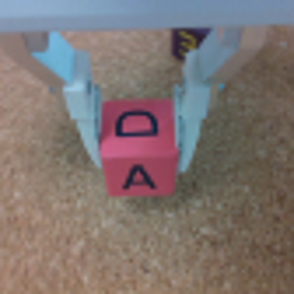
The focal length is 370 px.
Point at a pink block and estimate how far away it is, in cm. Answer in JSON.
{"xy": [141, 152], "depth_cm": 16.9}
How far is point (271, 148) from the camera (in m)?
0.249
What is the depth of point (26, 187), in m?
0.244
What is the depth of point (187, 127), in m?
0.163
